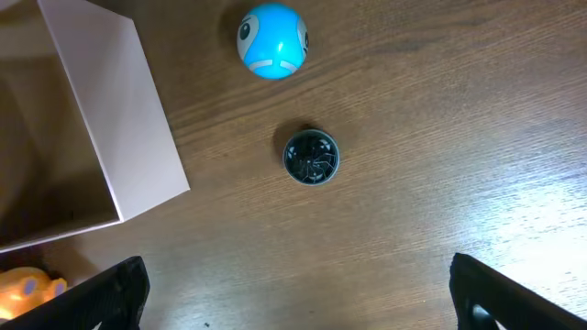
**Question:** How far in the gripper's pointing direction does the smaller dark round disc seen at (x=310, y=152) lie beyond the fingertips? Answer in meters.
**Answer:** 0.182 meters

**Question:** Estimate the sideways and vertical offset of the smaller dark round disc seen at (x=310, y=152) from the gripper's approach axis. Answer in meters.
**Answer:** 0.017 meters right and 0.033 meters down

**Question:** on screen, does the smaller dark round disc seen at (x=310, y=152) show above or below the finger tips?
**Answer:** above

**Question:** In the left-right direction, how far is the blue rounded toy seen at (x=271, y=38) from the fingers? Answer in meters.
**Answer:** 0.016 meters left

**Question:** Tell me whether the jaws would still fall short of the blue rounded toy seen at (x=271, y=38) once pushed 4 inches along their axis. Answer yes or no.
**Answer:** yes

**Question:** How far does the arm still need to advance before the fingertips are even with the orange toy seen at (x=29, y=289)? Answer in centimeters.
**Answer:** 18.6 centimeters

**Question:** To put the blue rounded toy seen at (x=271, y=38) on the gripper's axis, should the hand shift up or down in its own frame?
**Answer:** up

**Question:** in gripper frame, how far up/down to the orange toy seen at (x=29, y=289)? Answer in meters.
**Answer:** 0.213 meters down

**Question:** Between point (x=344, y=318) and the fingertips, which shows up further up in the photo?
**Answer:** the fingertips

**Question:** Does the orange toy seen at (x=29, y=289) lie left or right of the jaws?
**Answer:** left

